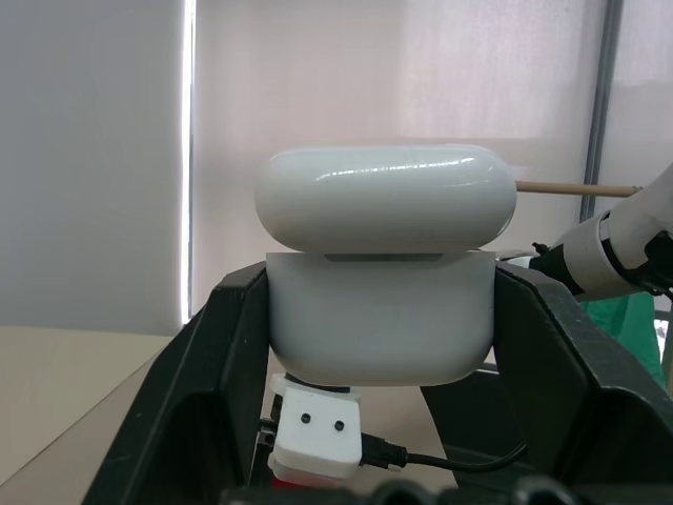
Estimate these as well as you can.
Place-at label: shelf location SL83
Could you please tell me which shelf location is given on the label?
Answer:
SL83
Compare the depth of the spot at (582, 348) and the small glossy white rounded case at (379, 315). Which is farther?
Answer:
small glossy white rounded case at (379, 315)
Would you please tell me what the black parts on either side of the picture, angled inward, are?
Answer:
They are the jaws of the gripper.
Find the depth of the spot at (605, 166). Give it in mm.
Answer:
967
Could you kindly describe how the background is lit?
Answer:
Soft, bright light comes through the pale panels behind, with a brighter vertical strip on the left.
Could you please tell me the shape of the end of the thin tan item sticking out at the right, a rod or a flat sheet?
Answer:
A thin, straight rod
